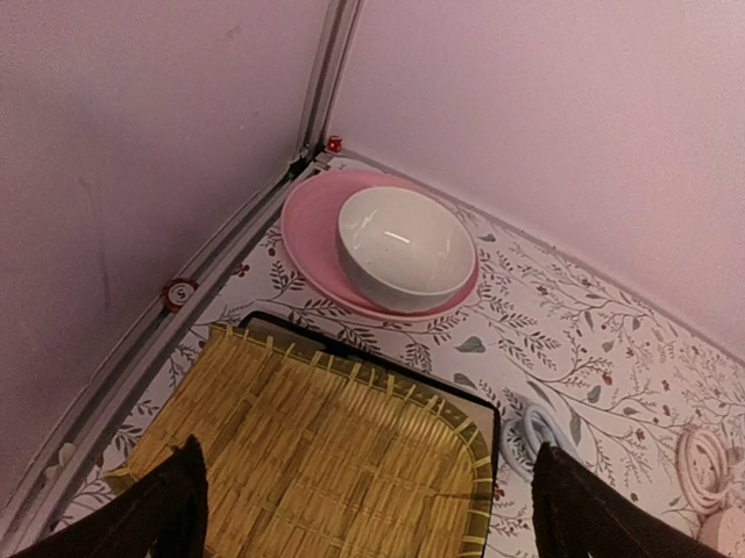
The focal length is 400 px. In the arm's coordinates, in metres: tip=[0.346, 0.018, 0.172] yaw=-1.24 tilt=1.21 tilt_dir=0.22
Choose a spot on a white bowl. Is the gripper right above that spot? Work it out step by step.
White bowl: at (408, 252)
Going straight down, the gripper lands at: (300, 526)
Error right in the image ≈ 0.072 m
Error up in the image ≈ 0.228 m
Image right, in the arm's axes = (cos(yaw), sin(yaw)) = (cos(-1.24), sin(-1.24)) = (0.325, -0.946)
Image up, in the arm's axes = (-sin(yaw), cos(yaw)) = (0.946, 0.325)
Move = error right · image right + error up · image up = 0.072 · (0.325, -0.946) + 0.228 · (0.946, 0.325) = (0.239, 0.006) m
Target = tip + move = (0.346, 0.018) + (0.239, 0.006) = (0.585, 0.024) m
Length of the move = √(0.239² + 0.006²) = 0.239 m
Lined up (within 0.02 m)? 0.239 ≥ 0.02, so no
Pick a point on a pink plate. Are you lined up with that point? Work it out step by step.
Pink plate: at (314, 204)
Going straight down, the gripper lands at: (300, 526)
Error right in the image ≈ -0.016 m (as if seen from straight overhead; perspective puts the point's pixel right of the landing spot)
Error up in the image ≈ 0.286 m
Image right, in the arm's axes = (cos(yaw), sin(yaw)) = (cos(-1.24), sin(-1.24)) = (0.325, -0.946)
Image up, in the arm's axes = (-sin(yaw), cos(yaw)) = (0.946, 0.325)
Move = error right · image right + error up · image up = -0.016 · (0.325, -0.946) + 0.286 · (0.946, 0.325) = (0.265, 0.108) m
Target = tip + move = (0.346, 0.018) + (0.265, 0.108) = (0.611, 0.126) m
Length of the move = √(0.265² + 0.108²) = 0.286 m
Lined up (within 0.02 m)? 0.286 ≥ 0.02, so no
